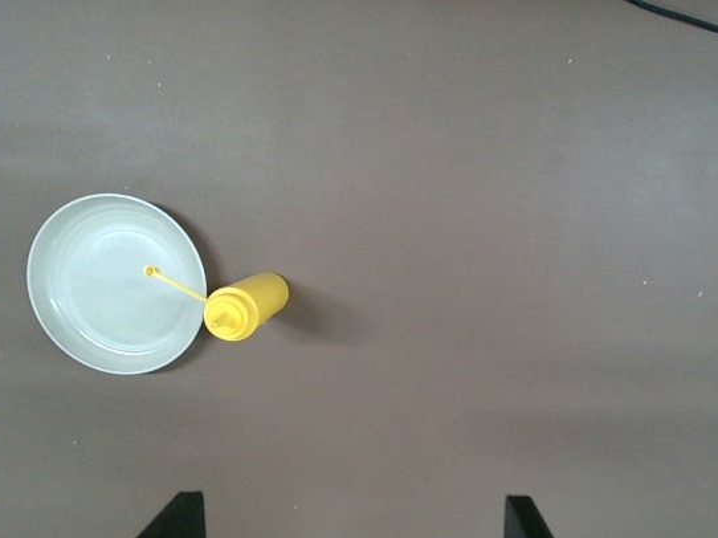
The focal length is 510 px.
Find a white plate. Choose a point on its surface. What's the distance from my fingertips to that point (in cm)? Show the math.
Where the fingertips would meet: at (358, 506), depth ≈ 16.4 cm
White plate: at (119, 321), depth ≈ 57.7 cm
Forward = object depth - fingertip depth = 57.7 - 16.4 = 41.3 cm
Right of the fingertips ≈ -29.8 cm
Down from the fingertips ≈ -5.8 cm
Total distance = sqrt(forward^2 + right^2 + down^2) = sqrt(41.3^2 + (-29.8)^2 + (-5.8)^2) = 51.3 cm
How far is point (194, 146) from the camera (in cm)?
54.7
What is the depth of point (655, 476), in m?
0.603
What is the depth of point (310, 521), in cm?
62.3
